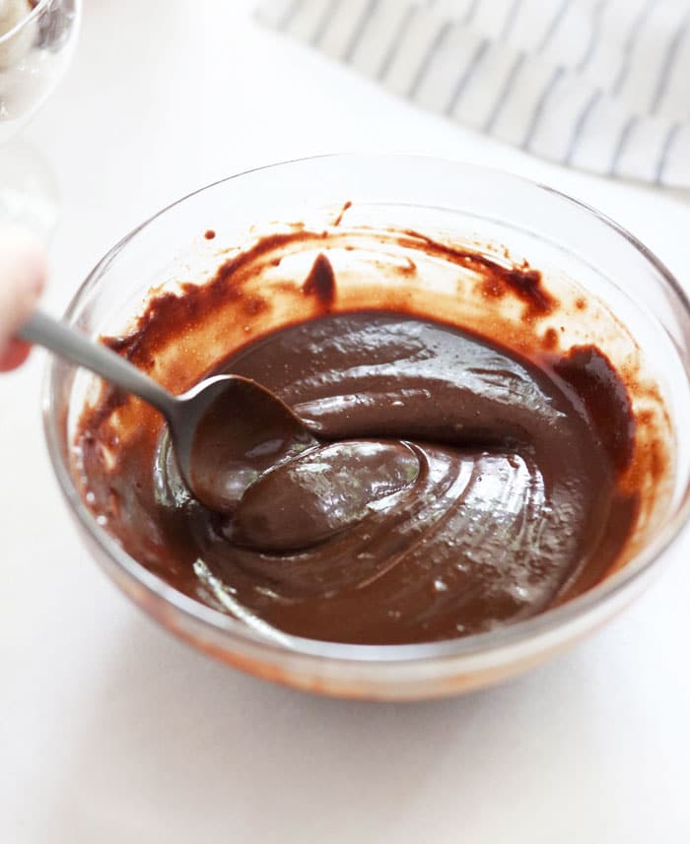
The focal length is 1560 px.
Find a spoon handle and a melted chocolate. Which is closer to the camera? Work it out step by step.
Spoon handle: pixel (96, 358), depth ≈ 40.5 cm
Melted chocolate: pixel (384, 469), depth ≈ 45.1 cm
Depths: 40.5 < 45.1
Answer: spoon handle
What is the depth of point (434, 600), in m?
0.416
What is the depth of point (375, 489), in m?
0.446
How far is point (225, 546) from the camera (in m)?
0.437
